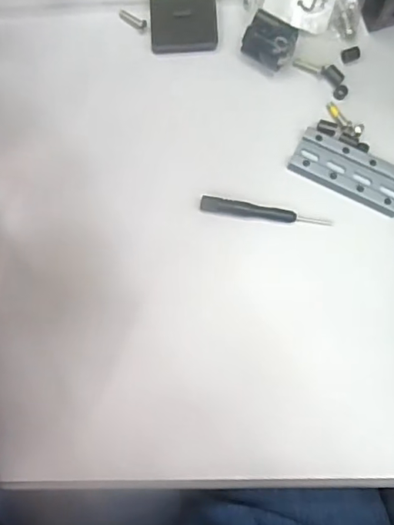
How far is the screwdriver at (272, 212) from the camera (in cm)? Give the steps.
Edges: (199, 202), (331, 225)
Real span across the line of sight ≈ 7.3 cm
Span in the image = sqrt((331 - 199)^2 + (225 - 202)^2) = 134 px
Focal length ≈ 500 px
Depth = focal length * real span / span in the image = 500 * 7.3 / 134 = 27.2 cm
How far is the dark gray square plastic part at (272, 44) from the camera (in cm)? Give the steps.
Edges: (246, 28), (292, 56)
Real span across the line of sight ≈ 3.0 cm
Span in the image = sqrt((292 - 246)^2 + (56 - 28)^2) = 54 px
Depth = focal length * real span / span in the image = 500 * 3.0 / 54 = 27.8 cm
